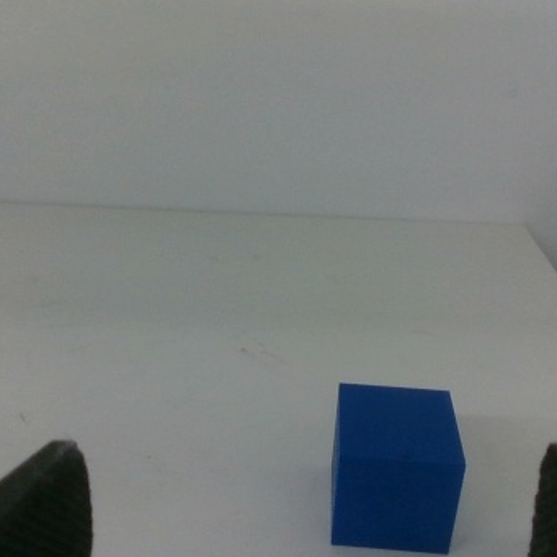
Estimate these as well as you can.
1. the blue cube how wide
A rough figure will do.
The blue cube has a width of 5 cm.
